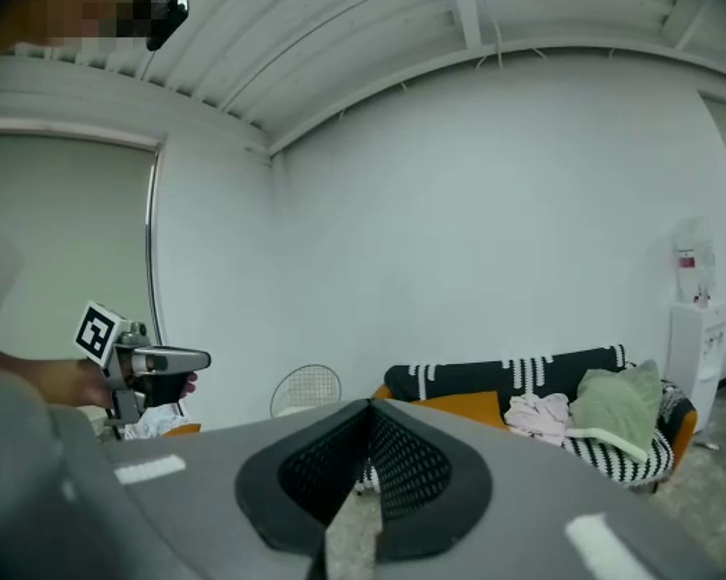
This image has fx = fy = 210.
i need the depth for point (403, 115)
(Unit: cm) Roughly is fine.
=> 133
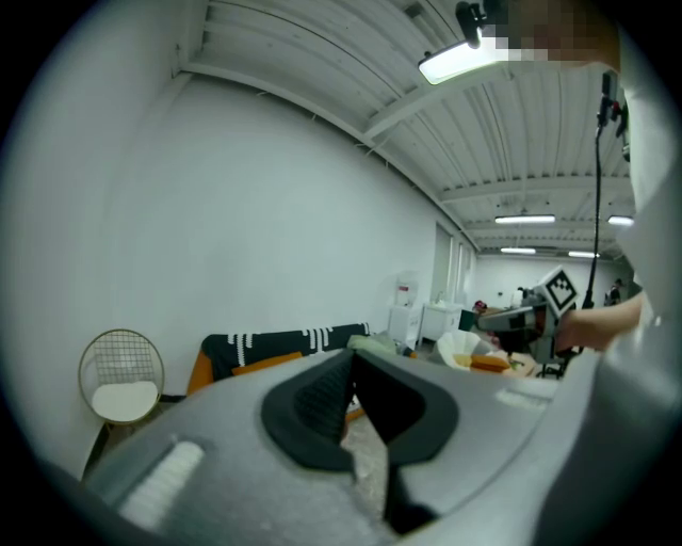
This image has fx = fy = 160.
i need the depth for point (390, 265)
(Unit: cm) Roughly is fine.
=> 210
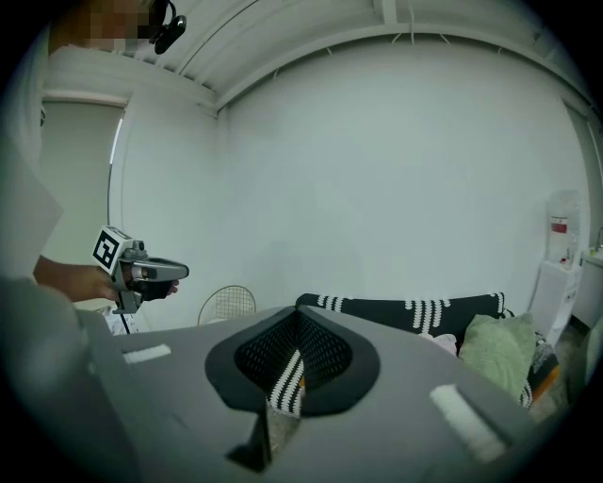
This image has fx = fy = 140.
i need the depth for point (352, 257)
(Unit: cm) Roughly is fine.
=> 95
